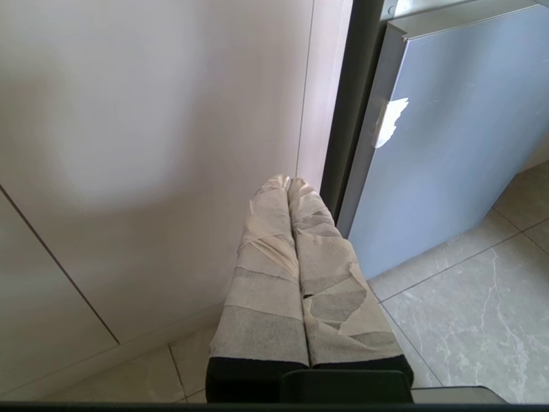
How far would I have to move to get from the surface at (78, 129) to the surface at (394, 139) in a straight line, in cm? Leave out the unit. 51.1
How much farther than the white cabinet at (88, 142) is the surface at (534, 353) from the camera, in cm? Leave out the unit. 56.0
Any idea how far the surface at (498, 306) is from the white cabinet at (88, 142), in cm? Leave out the unit. 117.1
Give an estimate of the distance between the surface at (358, 232) and the surface at (503, 312). [cm] Leave out the unit. 58.6
